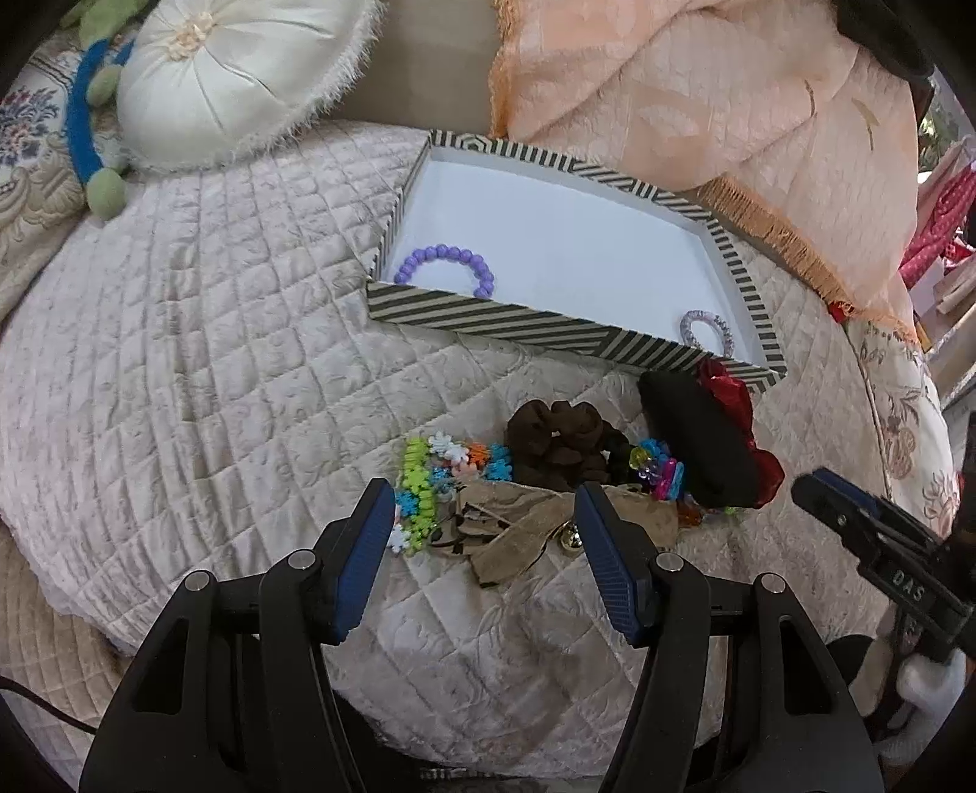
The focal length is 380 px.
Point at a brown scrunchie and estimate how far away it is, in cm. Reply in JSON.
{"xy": [557, 444], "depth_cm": 17.8}
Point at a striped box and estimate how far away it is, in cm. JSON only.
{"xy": [398, 304], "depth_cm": 21.0}
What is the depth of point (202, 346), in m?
0.193
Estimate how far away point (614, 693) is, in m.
0.146
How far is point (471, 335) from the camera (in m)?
0.235
